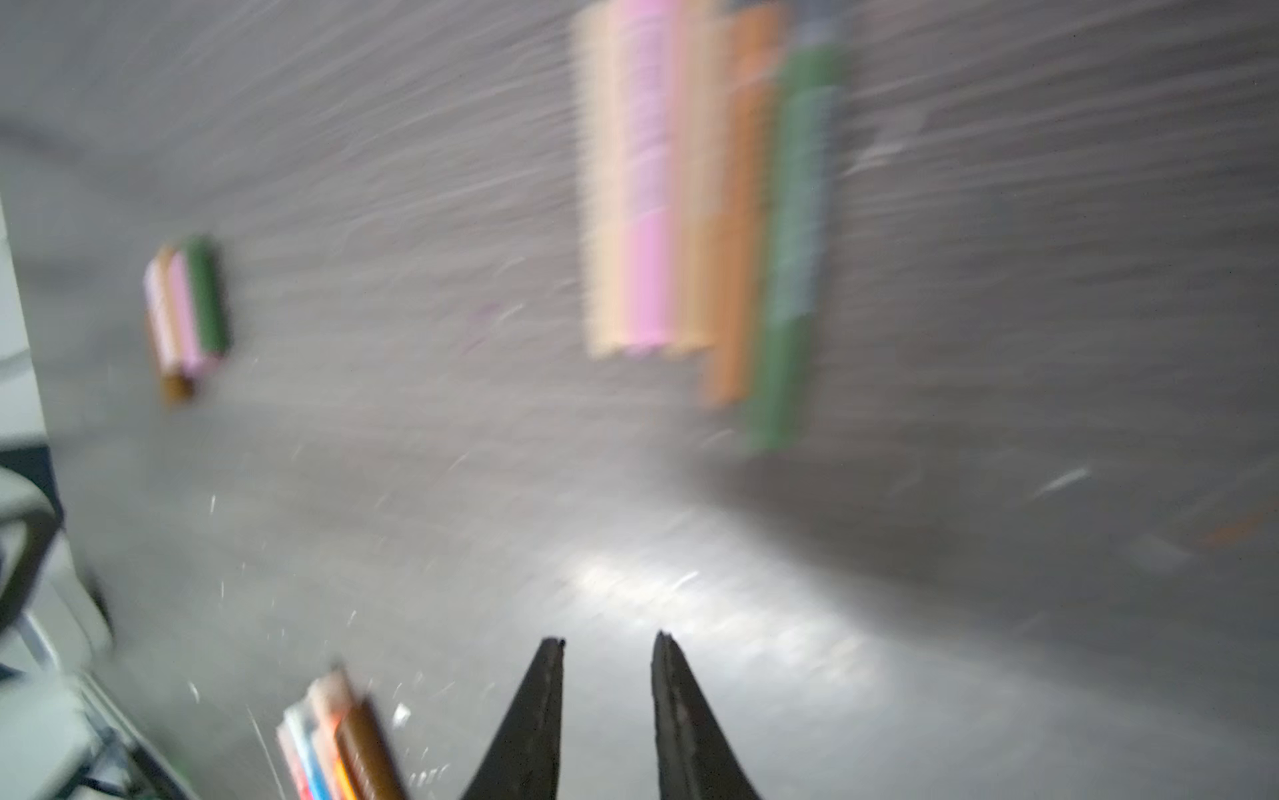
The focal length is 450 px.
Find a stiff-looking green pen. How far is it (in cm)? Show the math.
Location: (810, 71)
Endpoints: (770, 222), (824, 227)
Size in pixels = √((824 − 770)² + (227 − 222)²) = 54 px
Actual size ≈ 1.3 cm
Depth = focal length × actual size / size in pixels = 450 × 1.3 / 54 = 10.8 cm
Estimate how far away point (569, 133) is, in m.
0.135
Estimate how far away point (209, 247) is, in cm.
24.9
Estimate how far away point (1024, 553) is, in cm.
9.5
